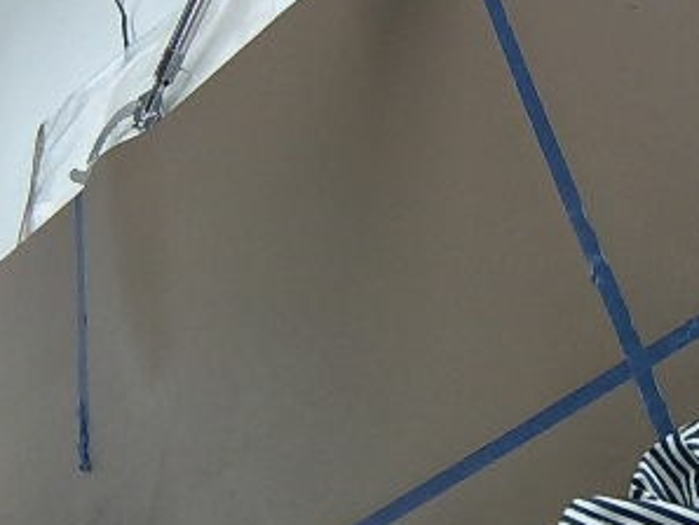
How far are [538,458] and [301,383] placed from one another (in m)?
0.183

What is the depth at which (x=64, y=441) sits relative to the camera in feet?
2.642

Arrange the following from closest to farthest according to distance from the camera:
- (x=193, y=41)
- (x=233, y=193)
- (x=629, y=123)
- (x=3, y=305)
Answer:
(x=629, y=123) → (x=233, y=193) → (x=3, y=305) → (x=193, y=41)

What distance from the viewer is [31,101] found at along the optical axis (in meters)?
1.350

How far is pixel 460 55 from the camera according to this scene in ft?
2.145

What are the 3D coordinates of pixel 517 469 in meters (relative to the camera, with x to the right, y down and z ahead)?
(0.080, 0.099, 0.516)

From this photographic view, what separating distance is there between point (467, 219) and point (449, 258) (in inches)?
0.97

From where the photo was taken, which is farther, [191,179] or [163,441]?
[191,179]

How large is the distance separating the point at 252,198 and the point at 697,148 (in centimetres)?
33.9

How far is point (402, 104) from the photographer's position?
676mm

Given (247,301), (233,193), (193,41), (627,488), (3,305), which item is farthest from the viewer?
(193,41)

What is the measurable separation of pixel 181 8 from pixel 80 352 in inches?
18.50

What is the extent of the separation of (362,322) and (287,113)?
195mm

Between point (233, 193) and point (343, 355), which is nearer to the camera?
point (343, 355)

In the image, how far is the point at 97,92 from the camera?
1235 mm

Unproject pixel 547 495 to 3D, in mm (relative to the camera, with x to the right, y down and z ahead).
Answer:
(92, 108, 498)

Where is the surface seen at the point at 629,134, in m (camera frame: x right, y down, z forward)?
(0.142, -0.065, 0.538)

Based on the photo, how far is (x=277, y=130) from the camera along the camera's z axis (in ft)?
2.497

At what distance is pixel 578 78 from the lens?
22.74 inches

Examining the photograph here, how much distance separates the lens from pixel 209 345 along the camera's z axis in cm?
72.5

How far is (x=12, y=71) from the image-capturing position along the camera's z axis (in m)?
1.432

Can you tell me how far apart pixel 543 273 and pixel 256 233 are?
248 mm
